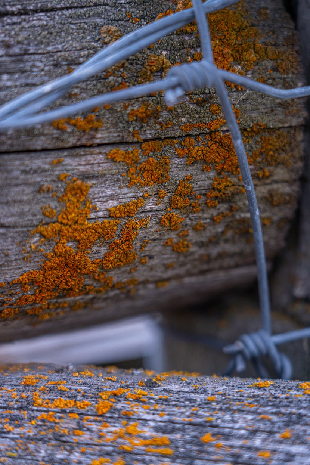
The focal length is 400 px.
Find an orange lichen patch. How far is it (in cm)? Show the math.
Position in the image: (146, 166)
Opposite edges: (107, 156), (169, 164)
Size in the image = sqrt((169 - 107)^2 + (164 - 156)^2) = 63 px
Actual size ≈ 2.0 cm
Distance from the camera = focal length * actual size / size in the image = 400 * 2.0 / 63 = 12.7 cm
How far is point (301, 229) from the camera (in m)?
0.166
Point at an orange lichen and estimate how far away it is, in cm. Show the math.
Position in the image: (124, 245)
Opposite edges: (109, 269), (148, 216)
Size in the image = sqrt((148 - 109)^2 + (269 - 216)^2) = 66 px
Actual size ≈ 2.2 cm
Distance from the camera = focal length * actual size / size in the image = 400 * 2.2 / 66 = 13.3 cm
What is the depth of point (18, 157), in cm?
12.2
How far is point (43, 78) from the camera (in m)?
0.119
